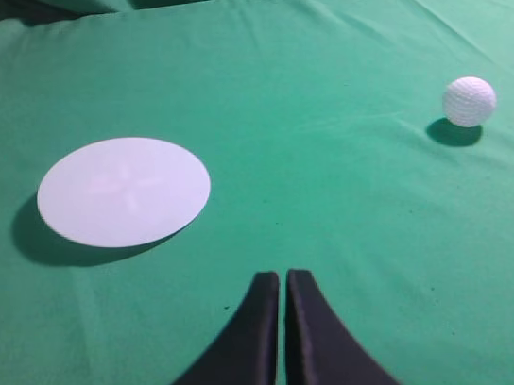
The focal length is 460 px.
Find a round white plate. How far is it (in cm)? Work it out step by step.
Position in the image: (128, 191)
Opposite edges: (38, 192), (209, 192)
Span in pixels = 209 - 38 = 171 px
Real span ≈ 11.9 cm
Distance = focal length · real span / span in pixels = 460 · 11.9 / 171 = 32.0 cm
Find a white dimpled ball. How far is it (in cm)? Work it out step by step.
Position in the image: (470, 98)
Opposite edges: (470, 77), (470, 126)
Span in pixels = 126 - 77 = 49 px
Real span ≈ 3.8 cm
Distance = focal length · real span / span in pixels = 460 · 3.8 / 49 = 35.7 cm
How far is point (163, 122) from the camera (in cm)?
42.0
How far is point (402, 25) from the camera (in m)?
0.556
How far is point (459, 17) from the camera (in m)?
0.564
